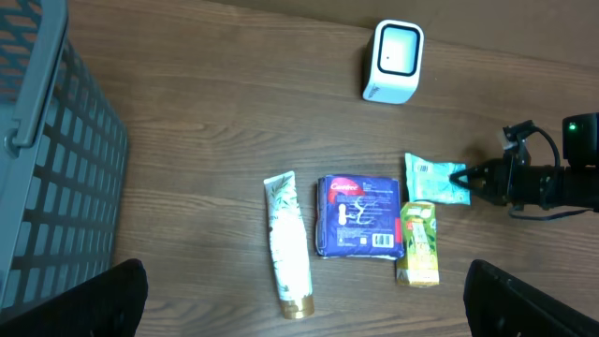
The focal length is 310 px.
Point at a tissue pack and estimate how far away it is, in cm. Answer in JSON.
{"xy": [358, 223], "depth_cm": 45.7}
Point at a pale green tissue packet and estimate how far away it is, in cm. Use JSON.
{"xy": [431, 187], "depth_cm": 52.9}
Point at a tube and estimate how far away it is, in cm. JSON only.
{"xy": [285, 223], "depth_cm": 44.8}
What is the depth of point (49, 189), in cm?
26.4
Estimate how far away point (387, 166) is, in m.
0.55
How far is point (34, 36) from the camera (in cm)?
33.1
